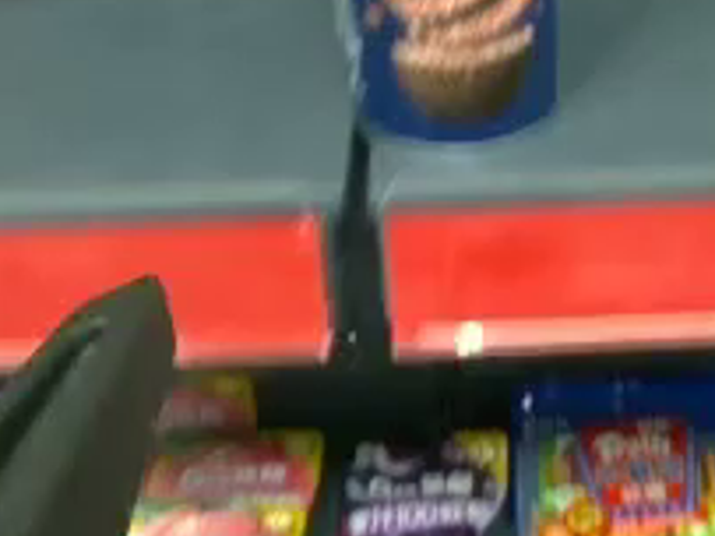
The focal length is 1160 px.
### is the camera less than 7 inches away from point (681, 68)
No

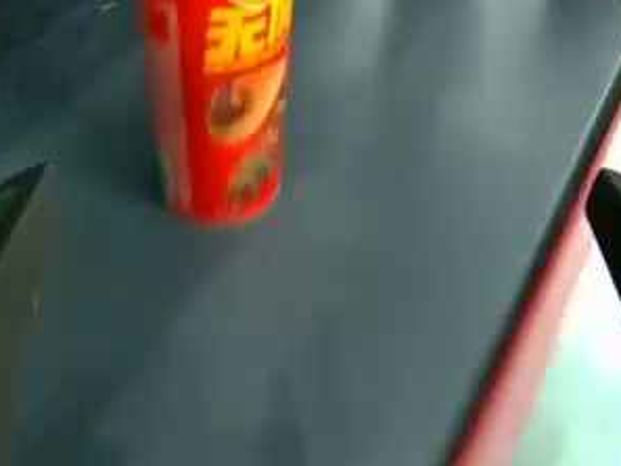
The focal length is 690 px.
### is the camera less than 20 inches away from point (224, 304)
Yes

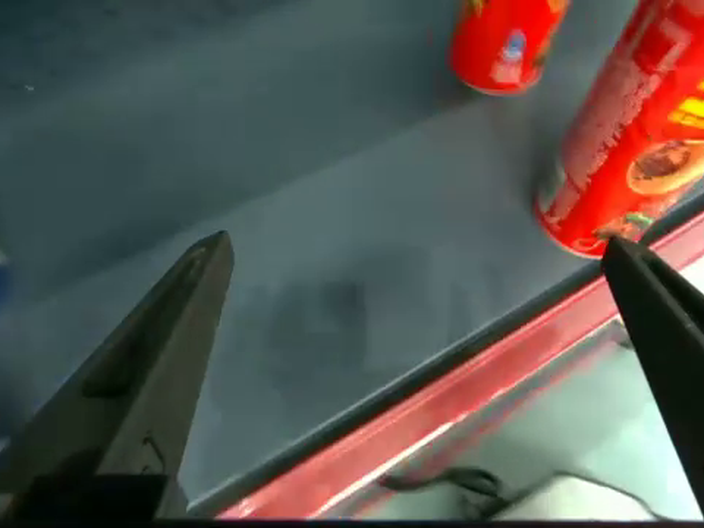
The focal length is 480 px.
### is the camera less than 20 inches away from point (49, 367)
Yes

